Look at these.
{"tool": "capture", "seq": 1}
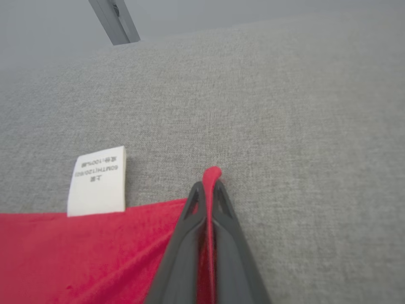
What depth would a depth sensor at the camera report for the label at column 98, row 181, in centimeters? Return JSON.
{"result_cm": 9.6}
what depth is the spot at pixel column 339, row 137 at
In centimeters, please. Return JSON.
{"result_cm": 9.3}
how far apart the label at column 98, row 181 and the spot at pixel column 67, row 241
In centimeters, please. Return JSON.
{"result_cm": 2.8}
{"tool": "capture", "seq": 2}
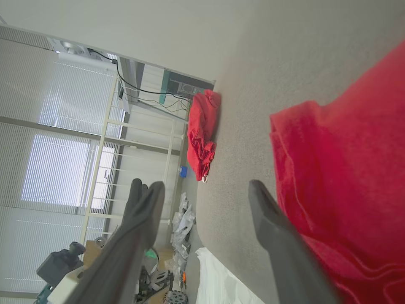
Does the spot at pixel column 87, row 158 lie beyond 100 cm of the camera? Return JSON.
{"result": true}
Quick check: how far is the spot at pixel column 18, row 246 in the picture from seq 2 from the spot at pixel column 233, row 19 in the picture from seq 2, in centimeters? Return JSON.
{"result_cm": 272.2}
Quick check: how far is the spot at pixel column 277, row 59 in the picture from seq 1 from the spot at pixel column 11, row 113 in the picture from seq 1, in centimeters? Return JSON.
{"result_cm": 20.0}
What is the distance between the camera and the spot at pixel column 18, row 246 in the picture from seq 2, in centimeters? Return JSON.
{"result_cm": 200.1}
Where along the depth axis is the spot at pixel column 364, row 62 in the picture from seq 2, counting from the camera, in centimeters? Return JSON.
{"result_cm": 12.9}
